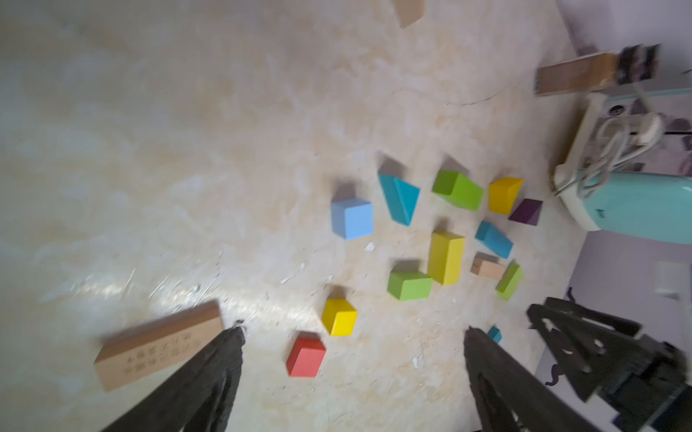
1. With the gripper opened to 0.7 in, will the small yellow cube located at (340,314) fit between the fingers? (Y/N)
N
